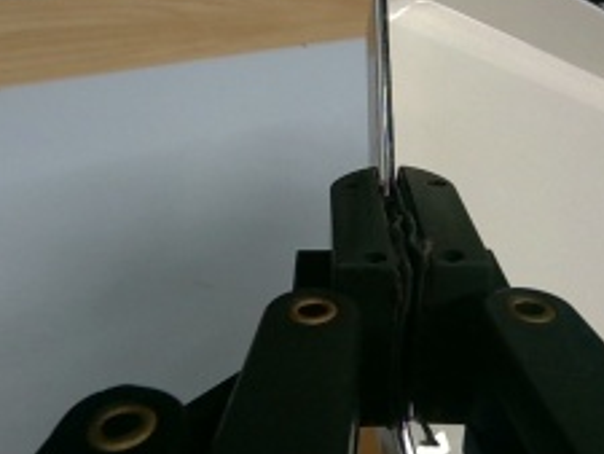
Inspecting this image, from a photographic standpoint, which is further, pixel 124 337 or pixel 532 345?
pixel 124 337

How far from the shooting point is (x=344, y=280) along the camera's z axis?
0.264 ft

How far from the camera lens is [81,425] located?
0.059 metres

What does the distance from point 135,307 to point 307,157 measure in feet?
0.454

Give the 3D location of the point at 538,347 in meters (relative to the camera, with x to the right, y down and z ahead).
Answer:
(0.026, 0.013, 0.064)

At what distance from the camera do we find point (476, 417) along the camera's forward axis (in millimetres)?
75

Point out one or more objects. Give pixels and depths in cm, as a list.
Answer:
- plate (570, 200): 20.0 cm

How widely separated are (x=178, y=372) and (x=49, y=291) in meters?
0.067

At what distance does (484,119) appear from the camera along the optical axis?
20.0 cm

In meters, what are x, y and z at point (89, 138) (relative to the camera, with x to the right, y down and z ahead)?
(-0.112, -0.047, 0.313)

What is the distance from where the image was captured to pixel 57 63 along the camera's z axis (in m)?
0.360

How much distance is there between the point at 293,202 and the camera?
0.331 metres

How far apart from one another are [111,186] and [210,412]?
9.93 inches

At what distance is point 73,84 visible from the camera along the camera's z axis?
0.329m

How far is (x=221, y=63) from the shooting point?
14.75 inches

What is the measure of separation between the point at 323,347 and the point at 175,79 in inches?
12.45

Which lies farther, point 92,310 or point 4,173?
point 4,173

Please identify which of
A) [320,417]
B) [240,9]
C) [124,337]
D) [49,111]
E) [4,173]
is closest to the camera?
[320,417]
